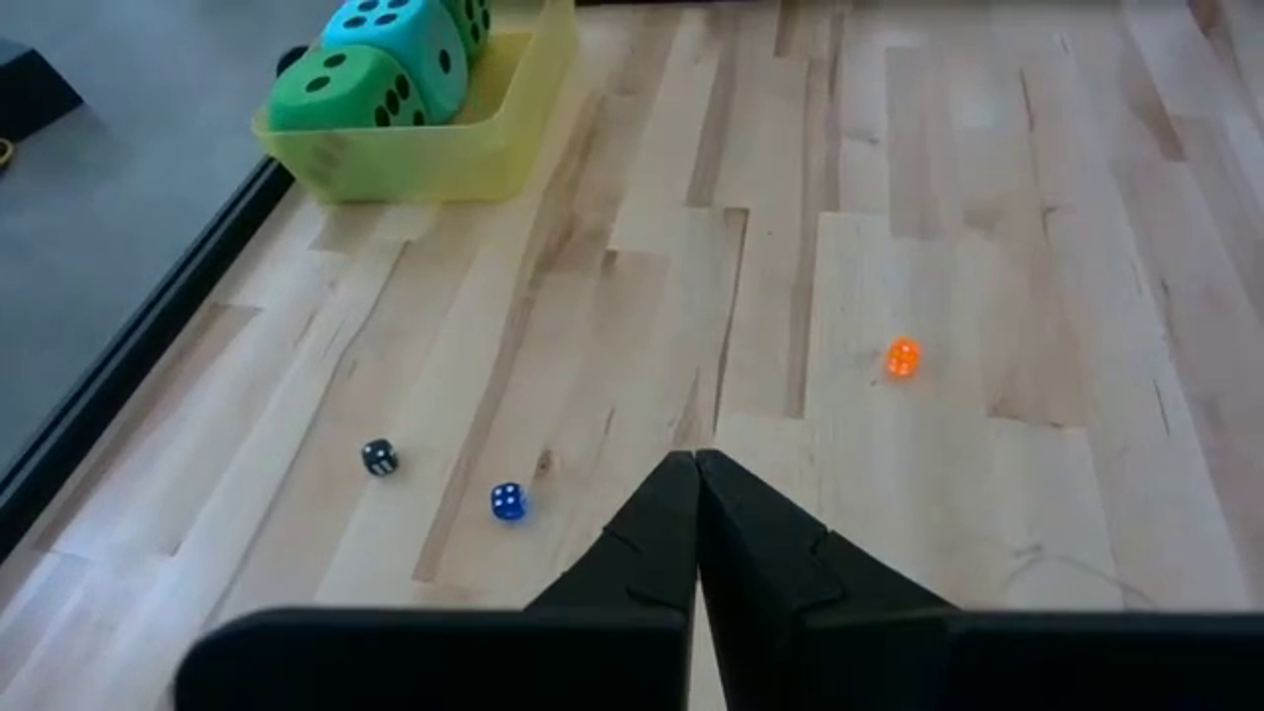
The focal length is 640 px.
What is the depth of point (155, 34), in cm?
278.6
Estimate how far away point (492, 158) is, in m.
0.424
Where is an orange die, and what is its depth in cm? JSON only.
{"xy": [905, 352], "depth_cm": 32.6}
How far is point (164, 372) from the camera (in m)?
0.401
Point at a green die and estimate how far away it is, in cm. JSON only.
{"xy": [344, 89], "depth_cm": 41.7}
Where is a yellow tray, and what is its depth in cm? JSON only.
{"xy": [459, 160], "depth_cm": 42.9}
